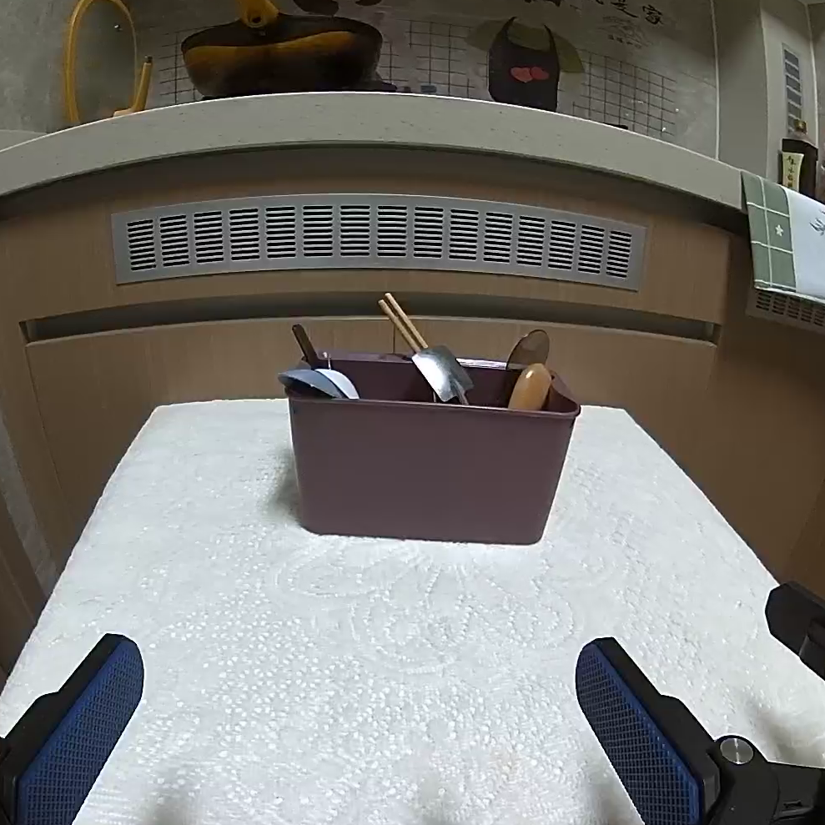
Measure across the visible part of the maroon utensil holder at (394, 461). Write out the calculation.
True span ≈ 17.7 cm
Edge pixels: (292, 440), (564, 457)
Apparent span = sqrt((564 - 292)^2 + (457 - 440)^2) = 273 px
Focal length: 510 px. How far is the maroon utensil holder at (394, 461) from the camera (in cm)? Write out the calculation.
Depth = focal length * true span / apparent span = 510 * 17.7 / 273 = 33.1 cm
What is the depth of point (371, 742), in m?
0.225
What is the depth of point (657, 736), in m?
0.070
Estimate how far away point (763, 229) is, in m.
0.415
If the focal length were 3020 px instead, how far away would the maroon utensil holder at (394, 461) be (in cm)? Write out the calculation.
Depth = focal length * true span / apparent span = 3020 * 17.7 / 273 = 195.8 cm
